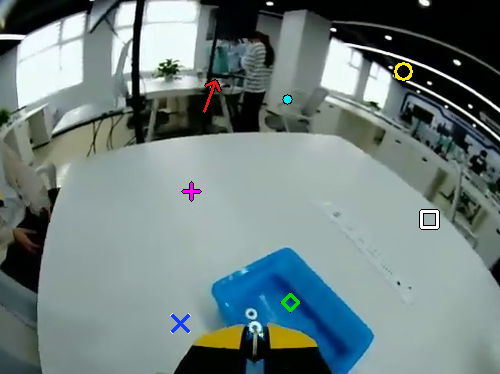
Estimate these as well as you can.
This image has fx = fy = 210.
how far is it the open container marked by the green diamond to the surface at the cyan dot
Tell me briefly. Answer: Looks like 3784 millimetres.
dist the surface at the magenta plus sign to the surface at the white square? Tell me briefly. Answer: Best guess: 733 millimetres.
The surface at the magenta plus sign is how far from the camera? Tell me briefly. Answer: It's about 435 millimetres away.
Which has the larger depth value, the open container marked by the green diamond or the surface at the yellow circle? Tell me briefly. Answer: That would be the surface at the yellow circle.
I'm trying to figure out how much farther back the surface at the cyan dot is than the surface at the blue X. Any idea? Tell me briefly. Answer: Around 3348 millimetres, I think.
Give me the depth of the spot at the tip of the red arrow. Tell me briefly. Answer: Close to 2151 millimetres.
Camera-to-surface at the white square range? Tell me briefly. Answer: It's roughly 522 millimetres from the lens.
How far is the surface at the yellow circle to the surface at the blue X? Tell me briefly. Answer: Looks like 6664 millimetres.
